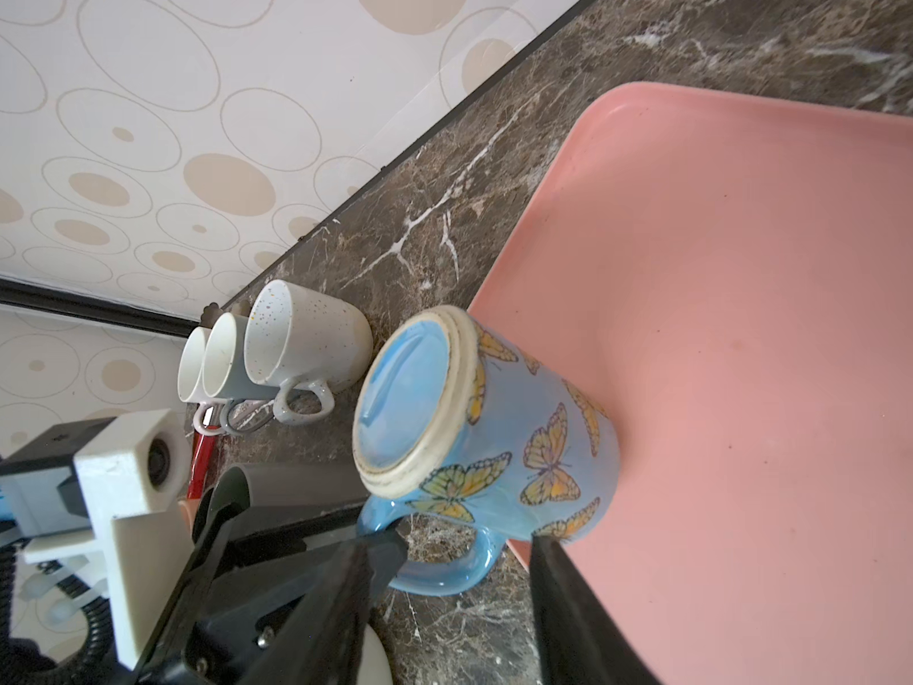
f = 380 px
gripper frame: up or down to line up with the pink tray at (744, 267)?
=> up
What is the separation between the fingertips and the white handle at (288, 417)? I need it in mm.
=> ~260 mm
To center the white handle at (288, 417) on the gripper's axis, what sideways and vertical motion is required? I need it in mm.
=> left 131 mm, then down 110 mm
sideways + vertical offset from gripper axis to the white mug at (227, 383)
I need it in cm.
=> left 20.9 cm, then down 11.4 cm
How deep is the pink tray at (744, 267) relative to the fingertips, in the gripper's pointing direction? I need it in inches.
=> ~5.0 in
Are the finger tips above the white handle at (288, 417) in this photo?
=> no
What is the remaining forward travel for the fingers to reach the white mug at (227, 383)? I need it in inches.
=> ~9.8 in
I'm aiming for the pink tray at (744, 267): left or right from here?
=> right
